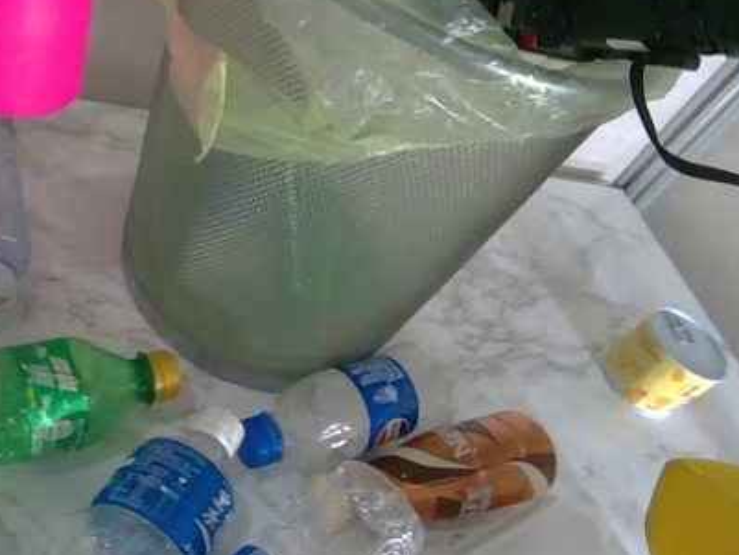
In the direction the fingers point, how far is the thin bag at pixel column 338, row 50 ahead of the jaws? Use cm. 21
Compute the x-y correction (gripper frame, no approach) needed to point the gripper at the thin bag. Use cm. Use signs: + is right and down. (+2, -1)
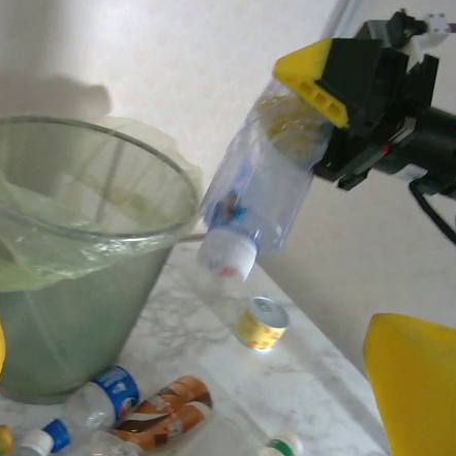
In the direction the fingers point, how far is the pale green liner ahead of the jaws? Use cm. 21
